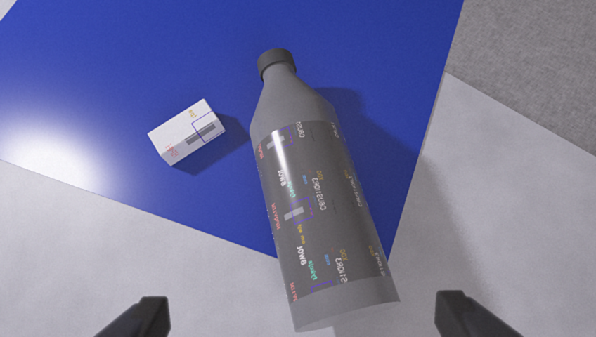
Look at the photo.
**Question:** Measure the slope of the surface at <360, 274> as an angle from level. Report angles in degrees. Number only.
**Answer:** 24

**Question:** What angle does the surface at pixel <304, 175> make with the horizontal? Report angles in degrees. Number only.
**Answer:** 2

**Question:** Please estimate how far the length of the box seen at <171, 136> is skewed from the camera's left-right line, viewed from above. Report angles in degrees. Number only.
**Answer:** 34

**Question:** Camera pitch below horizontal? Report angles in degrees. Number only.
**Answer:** 64

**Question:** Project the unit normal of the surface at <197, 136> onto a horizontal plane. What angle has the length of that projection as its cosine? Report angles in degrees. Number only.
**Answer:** 1

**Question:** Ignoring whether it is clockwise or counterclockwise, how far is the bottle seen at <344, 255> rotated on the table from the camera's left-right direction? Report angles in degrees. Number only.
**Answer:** 76

